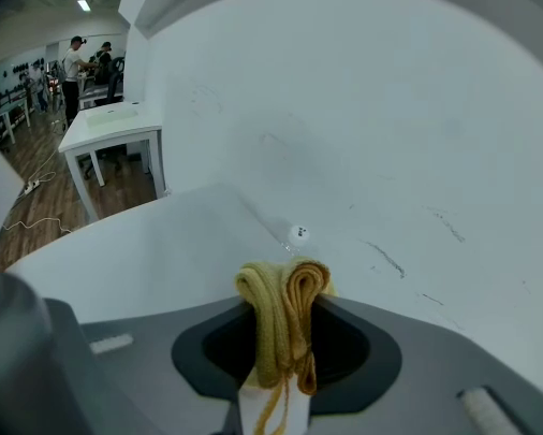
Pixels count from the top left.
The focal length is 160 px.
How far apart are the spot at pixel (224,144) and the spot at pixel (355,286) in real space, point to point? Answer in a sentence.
distance from the spot at pixel (224,144) to the spot at pixel (355,286) is roughly 17.5 in
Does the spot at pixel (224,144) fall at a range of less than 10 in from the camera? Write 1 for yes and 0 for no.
0
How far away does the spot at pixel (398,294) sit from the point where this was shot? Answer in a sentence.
The estimated depth of the spot at pixel (398,294) from the camera is 8.1 in.
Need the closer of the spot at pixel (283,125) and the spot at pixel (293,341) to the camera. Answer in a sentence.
Comparing how far the spot at pixel (283,125) and the spot at pixel (293,341) are from the camera, the nearer is the spot at pixel (293,341).
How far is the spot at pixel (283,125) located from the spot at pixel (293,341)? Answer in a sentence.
The Euclidean distance from the spot at pixel (283,125) to the spot at pixel (293,341) measures 11.6 in.
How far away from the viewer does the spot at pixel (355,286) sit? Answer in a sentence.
From the lens, the spot at pixel (355,286) is about 10.4 in away.
